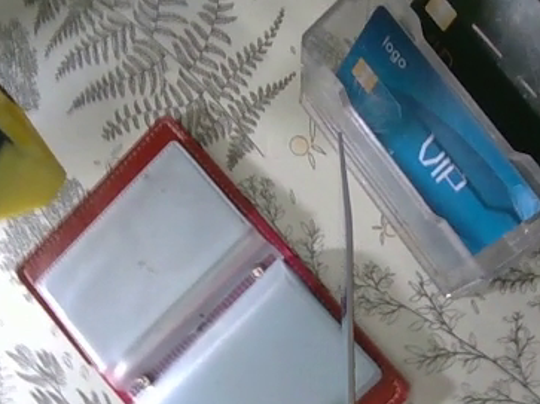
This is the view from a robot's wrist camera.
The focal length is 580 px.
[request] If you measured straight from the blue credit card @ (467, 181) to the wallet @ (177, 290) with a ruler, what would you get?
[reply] Roughly 0.130m.
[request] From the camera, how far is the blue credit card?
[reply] Roughly 0.195m.
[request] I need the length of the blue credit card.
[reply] Roughly 0.084m.
